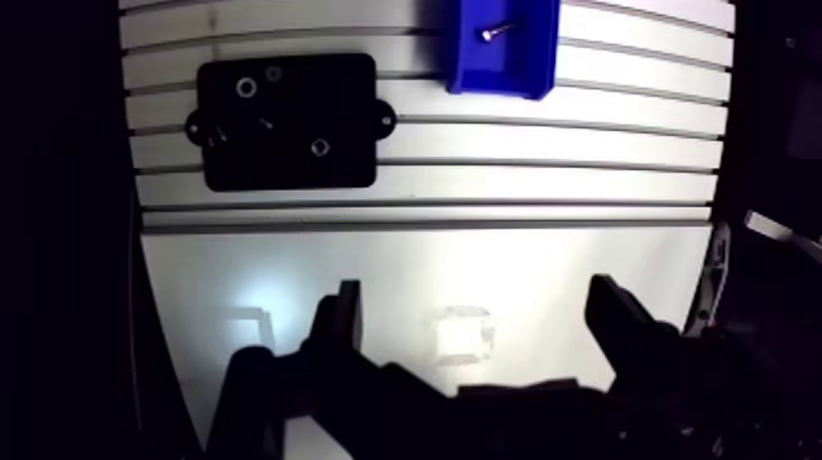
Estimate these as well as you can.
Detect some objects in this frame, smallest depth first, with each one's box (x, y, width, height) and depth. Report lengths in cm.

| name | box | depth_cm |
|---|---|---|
| blue plastic bin | [449, 0, 110, 100] | 49.1 |
| small metal screw | [311, 138, 19, 20] | 51.5 |

